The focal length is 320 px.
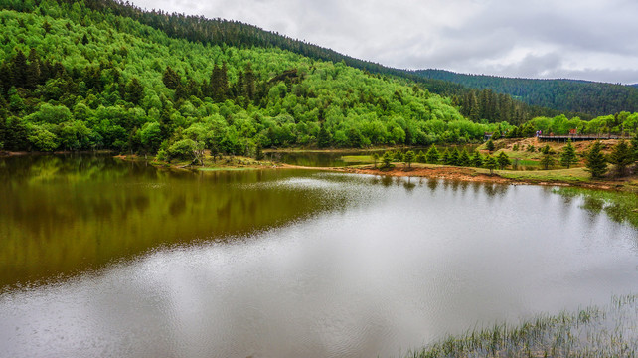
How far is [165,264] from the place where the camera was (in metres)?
19.8

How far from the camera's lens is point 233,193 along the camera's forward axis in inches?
1625

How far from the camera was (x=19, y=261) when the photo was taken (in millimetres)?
19812

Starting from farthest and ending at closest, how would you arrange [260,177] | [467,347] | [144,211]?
1. [260,177]
2. [144,211]
3. [467,347]

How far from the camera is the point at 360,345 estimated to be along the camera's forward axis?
12.5m

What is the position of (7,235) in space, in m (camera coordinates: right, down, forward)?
(-23.18, 4.18, 23.98)

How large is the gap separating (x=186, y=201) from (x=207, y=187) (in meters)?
8.91

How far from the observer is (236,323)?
1371 cm

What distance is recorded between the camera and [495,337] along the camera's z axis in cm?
1305

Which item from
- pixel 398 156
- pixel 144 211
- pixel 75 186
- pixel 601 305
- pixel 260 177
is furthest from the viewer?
pixel 398 156

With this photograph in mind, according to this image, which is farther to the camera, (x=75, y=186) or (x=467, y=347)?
(x=75, y=186)

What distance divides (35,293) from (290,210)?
67.6 feet

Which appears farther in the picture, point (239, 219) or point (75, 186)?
point (75, 186)

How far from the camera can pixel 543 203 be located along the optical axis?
37.6 metres

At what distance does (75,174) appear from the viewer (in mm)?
53750

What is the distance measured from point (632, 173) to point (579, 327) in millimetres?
49543

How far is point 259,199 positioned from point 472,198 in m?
26.6

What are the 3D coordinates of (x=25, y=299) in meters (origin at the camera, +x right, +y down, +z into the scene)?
(-14.15, 5.82, 15.53)

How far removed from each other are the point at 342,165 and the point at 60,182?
52.8 metres

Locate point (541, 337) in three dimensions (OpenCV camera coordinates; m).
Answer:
(8.98, 6.41, 13.03)

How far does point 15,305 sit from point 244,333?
37.1 ft

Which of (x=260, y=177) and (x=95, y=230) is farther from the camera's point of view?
(x=260, y=177)

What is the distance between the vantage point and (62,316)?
14.1 m
